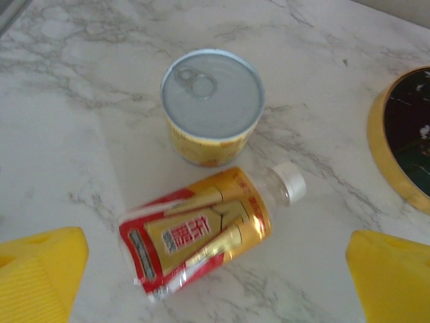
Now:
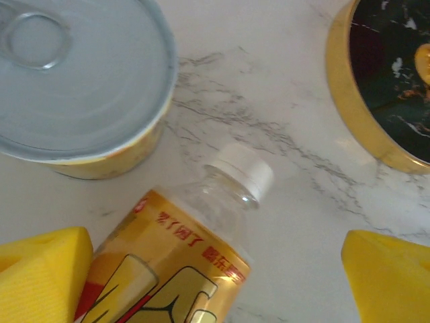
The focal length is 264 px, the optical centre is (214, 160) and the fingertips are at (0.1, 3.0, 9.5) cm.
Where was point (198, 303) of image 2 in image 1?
[237, 221]
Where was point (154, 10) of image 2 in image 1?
[257, 79]
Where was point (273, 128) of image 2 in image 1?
[319, 159]
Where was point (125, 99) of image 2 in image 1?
[235, 118]
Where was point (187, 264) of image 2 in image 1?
[239, 200]
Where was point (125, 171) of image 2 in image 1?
[219, 164]
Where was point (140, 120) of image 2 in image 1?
[241, 128]
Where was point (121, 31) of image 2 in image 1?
[239, 87]
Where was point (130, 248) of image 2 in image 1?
[215, 184]
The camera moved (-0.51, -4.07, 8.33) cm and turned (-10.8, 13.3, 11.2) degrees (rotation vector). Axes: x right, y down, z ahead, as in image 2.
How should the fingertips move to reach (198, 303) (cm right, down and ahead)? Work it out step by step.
Same point in image 1: (237, 221)
Lens distortion: small
With the camera's turn undone = (237, 221) rotated by (10.8, -13.3, -11.2) degrees = (182, 171)
Parallax in y = 171 - 303 = -132 px
Pixels from centre = 171 - 160 = 11 px
Depth = (focal length × move down - pixels from centre × move ahead) / parallax = (264 × (-4.07) - 11 × 8.33) / (-132) = (-1074.48 - 91.63) / (-132) = -1166.11 / (-132) = 8.8 cm
Right of the camera = (x - centre x) × depth / focal length = (198 - 214) × 8.8 / 264 = -0.5 cm
Down from the camera = (y - centre y) × depth / focal length = (303 - 160) × 8.8 / 264 = 4.8 cm
From the fingertips = (right, down, depth) - fingertips = (-0.5, 4.8, 8.8) - (0.1, 3.0, 9.5) = (-0.6, 1.8, -0.7) cm
Between the fingers? maybe
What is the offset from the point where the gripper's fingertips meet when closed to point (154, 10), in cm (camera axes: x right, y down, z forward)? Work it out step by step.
Same point in image 1: (257, 79)
Lens distortion: small, but the shift is too small to rely on once the turn is undone
Estimated depth ≈ 9.8 cm
Right of the camera = (x - centre x) × depth / focal length = (154 - 214) × 9.8 / 264 = -2.2 cm
Down from the camera = (y - centre y) × depth / focal length = (10 - 160) × 9.8 / 264 = -5.6 cm
From the fingertips = (right, down, depth) - fingertips = (-2.2, -5.6, 9.8) - (0.1, 3.0, 9.5) = (-2.3, -8.6, 0.3) cm
Between the fingers? no
